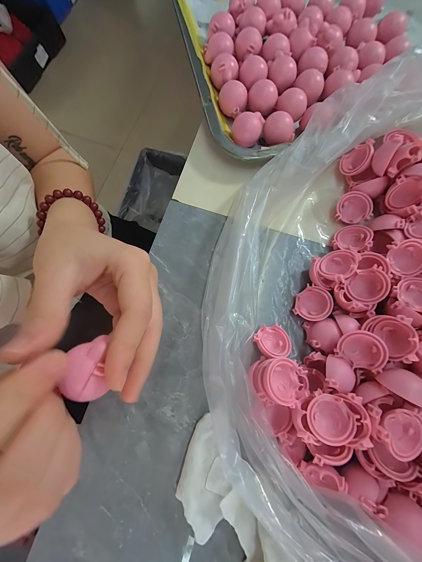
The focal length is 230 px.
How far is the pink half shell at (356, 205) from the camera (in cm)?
21.6
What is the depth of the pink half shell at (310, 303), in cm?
19.7
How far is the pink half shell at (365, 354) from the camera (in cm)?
16.6
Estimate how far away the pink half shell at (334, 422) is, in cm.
15.4
